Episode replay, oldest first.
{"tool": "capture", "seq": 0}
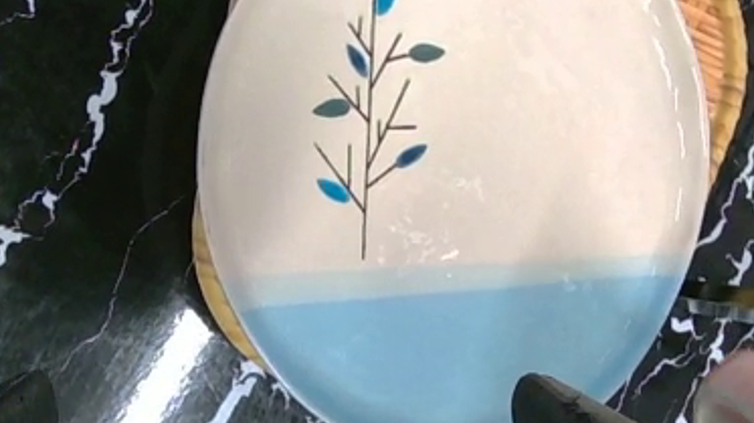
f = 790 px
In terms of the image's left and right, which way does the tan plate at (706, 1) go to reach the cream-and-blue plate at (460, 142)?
Left

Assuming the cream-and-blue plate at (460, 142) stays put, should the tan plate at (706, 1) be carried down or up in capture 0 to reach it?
Down

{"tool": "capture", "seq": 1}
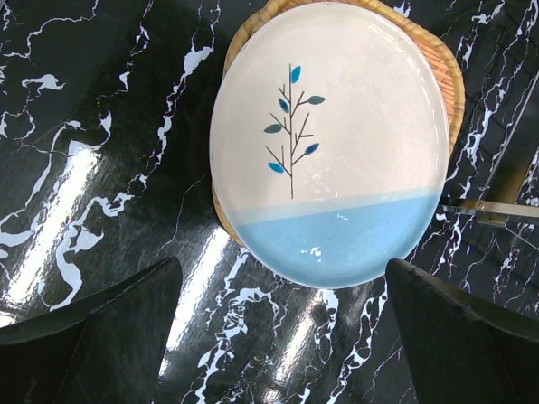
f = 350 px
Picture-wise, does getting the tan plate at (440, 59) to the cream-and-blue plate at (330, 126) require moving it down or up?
Down

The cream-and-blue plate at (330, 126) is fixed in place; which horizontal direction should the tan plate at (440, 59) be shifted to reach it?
Left

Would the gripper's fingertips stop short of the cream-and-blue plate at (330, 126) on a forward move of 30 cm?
Nope

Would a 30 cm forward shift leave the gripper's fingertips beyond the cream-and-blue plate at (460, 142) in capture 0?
Yep

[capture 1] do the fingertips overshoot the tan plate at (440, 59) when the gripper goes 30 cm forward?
Yep

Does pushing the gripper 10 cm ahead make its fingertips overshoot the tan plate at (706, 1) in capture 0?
Nope

